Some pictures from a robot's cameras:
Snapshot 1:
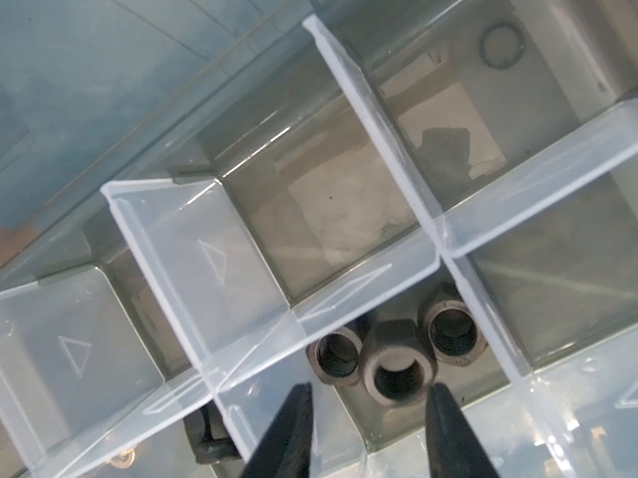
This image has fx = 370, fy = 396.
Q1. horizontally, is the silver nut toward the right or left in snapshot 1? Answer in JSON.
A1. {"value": "right"}

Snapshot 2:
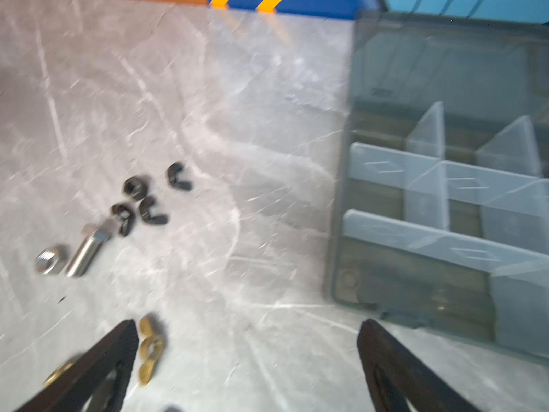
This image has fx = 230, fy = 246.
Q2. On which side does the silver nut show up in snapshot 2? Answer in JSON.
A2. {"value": "left"}

